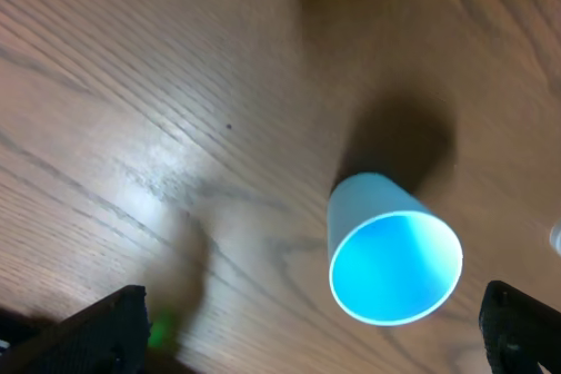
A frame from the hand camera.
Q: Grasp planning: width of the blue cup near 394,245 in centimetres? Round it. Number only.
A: 7
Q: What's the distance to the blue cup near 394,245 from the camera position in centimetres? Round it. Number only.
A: 27
